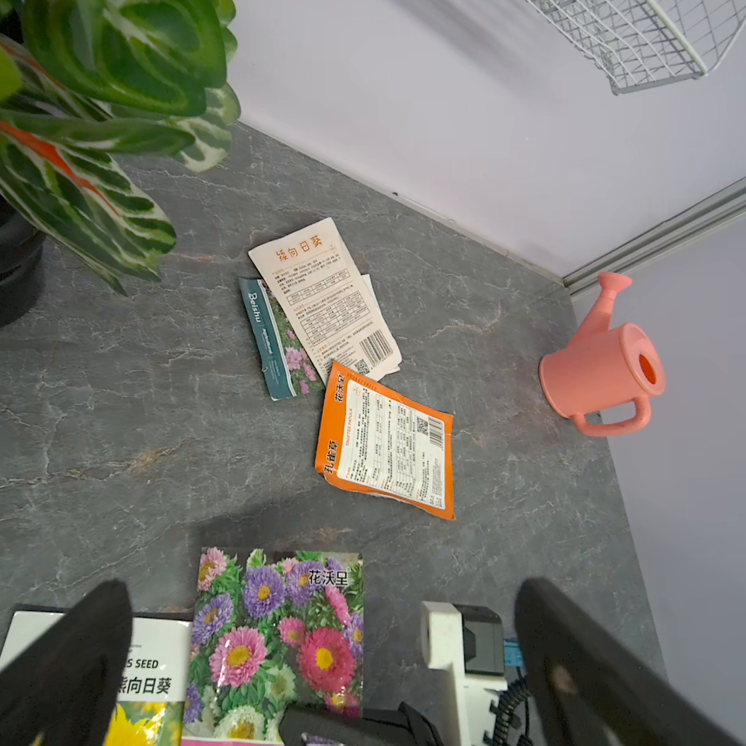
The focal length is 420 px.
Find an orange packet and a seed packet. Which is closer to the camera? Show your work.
Orange packet: pixel (381, 436), depth ≈ 42.6 cm
Seed packet: pixel (278, 612), depth ≈ 27.2 cm
Depths: 27.2 < 42.6
Answer: seed packet
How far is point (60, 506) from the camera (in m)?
0.28
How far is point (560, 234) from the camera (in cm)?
69.0
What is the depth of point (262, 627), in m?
0.27
